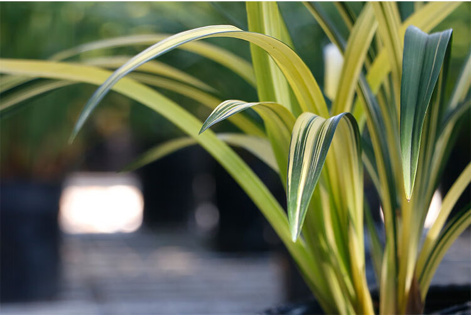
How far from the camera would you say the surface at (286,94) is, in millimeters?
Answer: 773 millimeters.
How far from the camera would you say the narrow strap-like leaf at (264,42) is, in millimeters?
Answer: 637 millimeters.
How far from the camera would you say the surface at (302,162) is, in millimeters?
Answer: 591 millimeters.
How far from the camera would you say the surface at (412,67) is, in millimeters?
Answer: 615 millimeters.
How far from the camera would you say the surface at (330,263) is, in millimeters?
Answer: 744 millimeters.
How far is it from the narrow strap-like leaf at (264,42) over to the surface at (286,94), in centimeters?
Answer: 14.4 centimeters.
